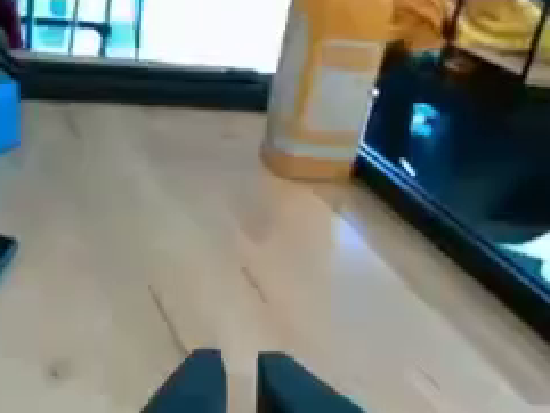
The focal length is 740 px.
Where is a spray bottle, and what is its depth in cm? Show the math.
Position in the image: (338, 19)
Edge pixels: (293, 2), (389, 24)
Apparent size = sqrt((389 - 293)**2 + (24 - 2)**2) = 98 px
Actual size ~ 7.8 cm
Distance from the camera = focal length * actual size / apparent size = 740 * 7.8 / 98 = 58.9 cm
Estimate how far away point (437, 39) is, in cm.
126.6
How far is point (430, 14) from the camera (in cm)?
125.9
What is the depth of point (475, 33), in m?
1.254
